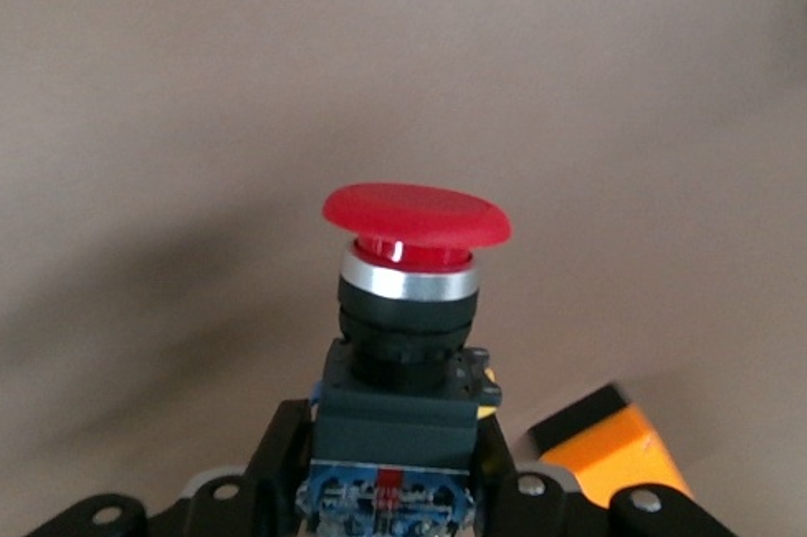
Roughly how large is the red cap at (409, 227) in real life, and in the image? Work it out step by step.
True size ≈ 3.5 cm
Opposite edges: (332, 222), (510, 234)
Size in pixels = √((510 − 332)² + (234 − 222)²) = 178 px
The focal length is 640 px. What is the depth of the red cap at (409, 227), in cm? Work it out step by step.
Distance from the camera = focal length × true size / size in pixels = 640 × 3.5 / 178 = 12.6 cm
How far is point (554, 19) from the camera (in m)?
0.38
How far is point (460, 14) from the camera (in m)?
0.38
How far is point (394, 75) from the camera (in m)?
0.38
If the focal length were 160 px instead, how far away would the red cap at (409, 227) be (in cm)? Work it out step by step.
Distance from the camera = focal length × true size / size in pixels = 160 × 3.5 / 178 = 3.1 cm
